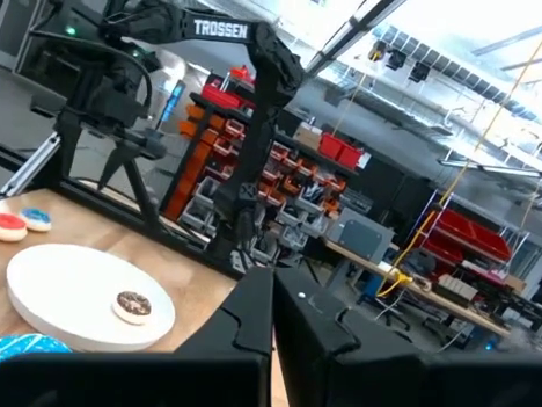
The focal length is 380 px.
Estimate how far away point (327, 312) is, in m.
0.07
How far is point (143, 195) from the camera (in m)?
0.72
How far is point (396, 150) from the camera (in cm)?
427.0
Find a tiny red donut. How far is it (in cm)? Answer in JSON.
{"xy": [5, 220], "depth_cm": 48.1}
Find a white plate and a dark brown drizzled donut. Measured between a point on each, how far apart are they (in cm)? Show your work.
White plate: pixel (66, 278), depth ≈ 43.9 cm
Dark brown drizzled donut: pixel (133, 302), depth ≈ 46.4 cm
Offset in the image plane ≈ 8.0 cm
Depth offset = 46.4 - 43.9 = 2.5 cm
Straight-line distance = sqrt(offset in the image plane^2 + depth offset^2) = sqrt(8.0^2 + 2.5^2) = 8.4 cm
